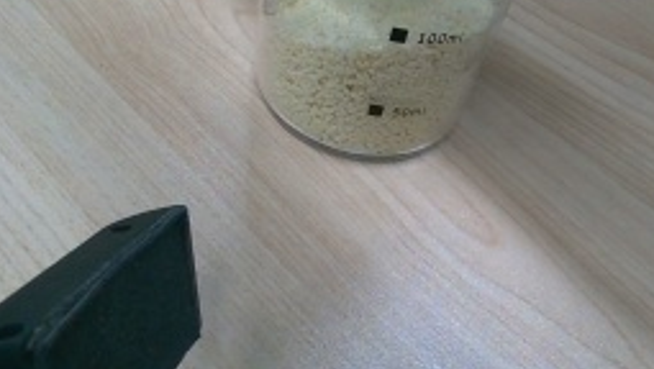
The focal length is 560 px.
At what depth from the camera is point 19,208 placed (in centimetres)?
12.5

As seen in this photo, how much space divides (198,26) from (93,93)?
0.123 ft

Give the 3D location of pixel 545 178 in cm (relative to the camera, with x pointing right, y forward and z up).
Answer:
(6.1, 15.0, 0.2)

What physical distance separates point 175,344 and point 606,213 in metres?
0.12

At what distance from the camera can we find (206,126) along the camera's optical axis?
0.14 metres

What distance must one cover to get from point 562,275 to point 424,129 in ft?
0.16

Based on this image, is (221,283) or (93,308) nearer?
(93,308)

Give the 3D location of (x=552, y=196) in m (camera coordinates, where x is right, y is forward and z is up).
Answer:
(0.062, 0.146, -0.003)

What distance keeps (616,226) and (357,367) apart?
3.27 inches

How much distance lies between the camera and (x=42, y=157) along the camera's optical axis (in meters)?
0.13

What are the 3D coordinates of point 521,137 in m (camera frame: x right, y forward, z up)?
(0.058, 0.159, 0.014)

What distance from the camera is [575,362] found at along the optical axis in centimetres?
11.7

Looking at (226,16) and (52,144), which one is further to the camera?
(226,16)

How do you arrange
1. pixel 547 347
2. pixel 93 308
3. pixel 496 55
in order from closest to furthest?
pixel 93 308 < pixel 547 347 < pixel 496 55

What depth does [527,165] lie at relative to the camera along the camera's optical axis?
5.99 inches

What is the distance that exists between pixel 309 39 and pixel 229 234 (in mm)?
46

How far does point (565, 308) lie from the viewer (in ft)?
0.41

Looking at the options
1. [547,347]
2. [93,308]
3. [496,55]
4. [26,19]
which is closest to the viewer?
[93,308]

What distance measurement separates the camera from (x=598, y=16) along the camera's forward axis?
0.21m

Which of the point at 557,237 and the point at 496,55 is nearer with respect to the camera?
the point at 557,237

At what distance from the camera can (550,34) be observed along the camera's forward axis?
195 millimetres

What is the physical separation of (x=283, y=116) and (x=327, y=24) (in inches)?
1.33

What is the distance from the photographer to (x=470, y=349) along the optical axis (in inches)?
4.58
